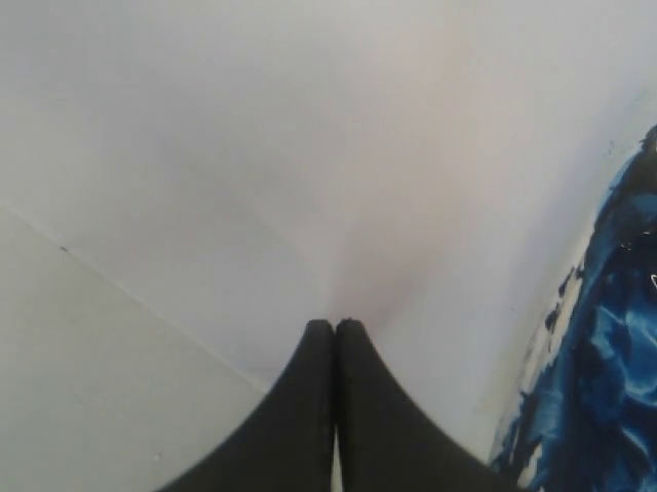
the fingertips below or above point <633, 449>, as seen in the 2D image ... Above.
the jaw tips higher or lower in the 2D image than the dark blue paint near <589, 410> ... Higher.
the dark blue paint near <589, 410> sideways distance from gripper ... 7.9 centimeters right.
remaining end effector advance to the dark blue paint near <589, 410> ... 2.6 centimeters.
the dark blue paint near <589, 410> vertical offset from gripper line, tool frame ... 3.7 centimeters down.
